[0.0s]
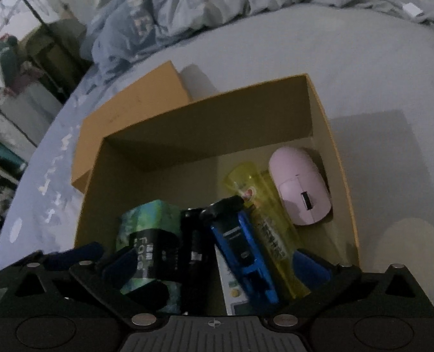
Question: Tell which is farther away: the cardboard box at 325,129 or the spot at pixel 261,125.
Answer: spot at pixel 261,125

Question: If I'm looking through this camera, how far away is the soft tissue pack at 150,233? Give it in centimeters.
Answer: 25.6

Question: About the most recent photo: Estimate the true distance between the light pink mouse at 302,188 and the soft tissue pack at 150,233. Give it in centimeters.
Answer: 17.8

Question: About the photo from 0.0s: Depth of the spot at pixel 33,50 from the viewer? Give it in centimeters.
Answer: 101.7

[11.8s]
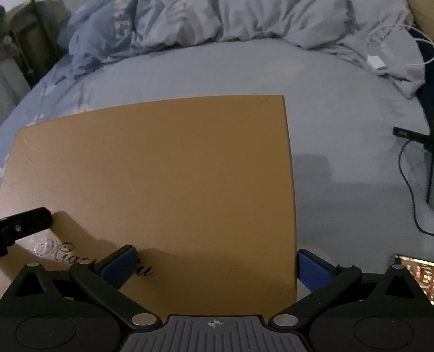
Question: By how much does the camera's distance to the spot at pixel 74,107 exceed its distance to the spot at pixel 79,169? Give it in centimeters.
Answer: 47.3

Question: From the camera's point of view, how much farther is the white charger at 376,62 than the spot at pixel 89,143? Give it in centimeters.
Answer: 43.1

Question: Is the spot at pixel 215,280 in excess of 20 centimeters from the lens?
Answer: nope

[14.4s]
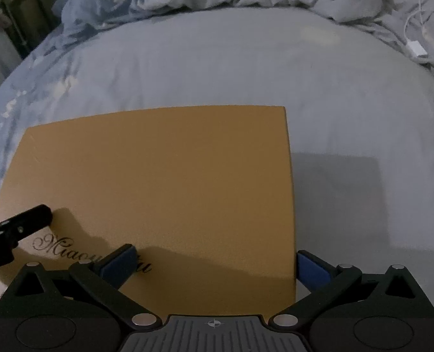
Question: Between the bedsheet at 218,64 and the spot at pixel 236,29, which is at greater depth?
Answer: spot at pixel 236,29

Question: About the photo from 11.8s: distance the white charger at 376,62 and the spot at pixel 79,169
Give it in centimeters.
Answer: 85.4

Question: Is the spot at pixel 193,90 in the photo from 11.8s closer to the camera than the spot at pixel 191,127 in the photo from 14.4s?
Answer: nope

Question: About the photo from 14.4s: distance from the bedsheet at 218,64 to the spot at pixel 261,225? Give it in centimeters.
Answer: 38.1

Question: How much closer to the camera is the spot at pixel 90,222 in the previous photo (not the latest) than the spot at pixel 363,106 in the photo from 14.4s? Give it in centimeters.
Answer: 20.0

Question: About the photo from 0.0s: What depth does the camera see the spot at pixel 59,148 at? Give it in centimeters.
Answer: 68.2

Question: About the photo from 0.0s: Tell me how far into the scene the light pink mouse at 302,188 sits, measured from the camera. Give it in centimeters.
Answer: 26.4

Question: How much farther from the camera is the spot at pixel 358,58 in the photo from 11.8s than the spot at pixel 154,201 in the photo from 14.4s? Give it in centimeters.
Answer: 48.6

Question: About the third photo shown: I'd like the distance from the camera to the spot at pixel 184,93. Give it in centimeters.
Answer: 38.8

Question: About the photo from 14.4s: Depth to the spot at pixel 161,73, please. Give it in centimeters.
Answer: 42.7

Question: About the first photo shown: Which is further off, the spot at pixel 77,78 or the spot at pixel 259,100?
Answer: spot at pixel 77,78

